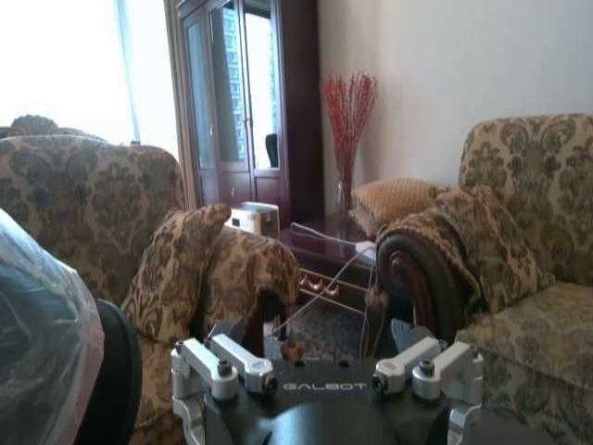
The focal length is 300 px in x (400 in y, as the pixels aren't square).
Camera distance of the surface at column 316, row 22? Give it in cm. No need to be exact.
About 238 cm
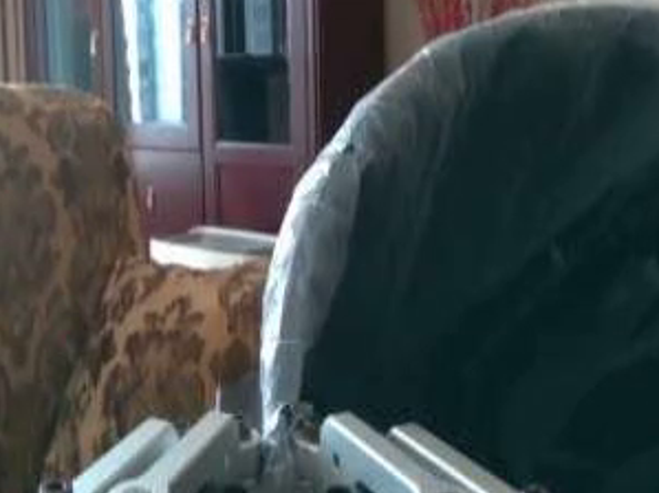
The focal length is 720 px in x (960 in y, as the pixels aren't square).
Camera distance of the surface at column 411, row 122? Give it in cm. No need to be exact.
About 23 cm
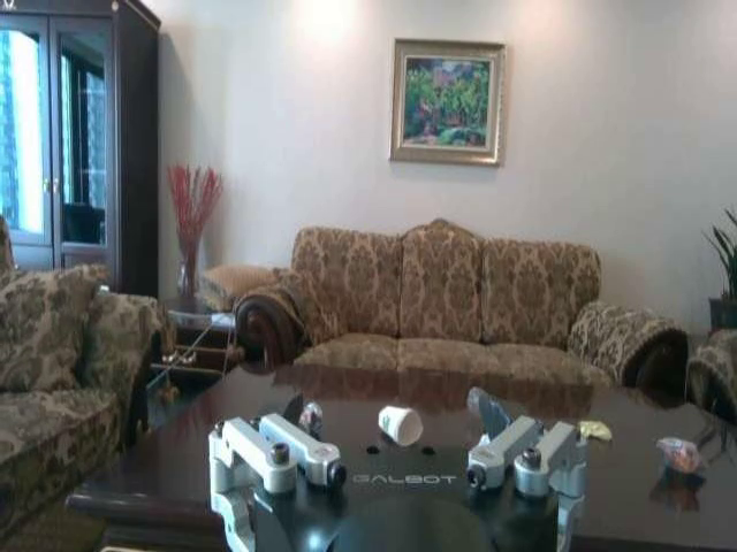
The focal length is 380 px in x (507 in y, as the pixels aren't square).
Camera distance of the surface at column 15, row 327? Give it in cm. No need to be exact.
About 133 cm
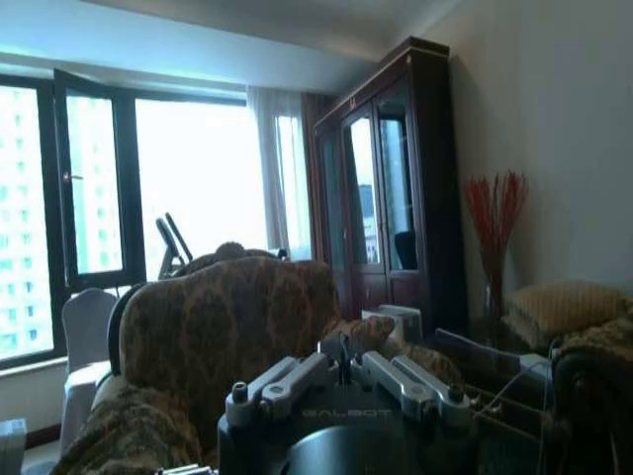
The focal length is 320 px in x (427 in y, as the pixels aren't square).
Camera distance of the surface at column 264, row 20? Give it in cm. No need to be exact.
About 268 cm
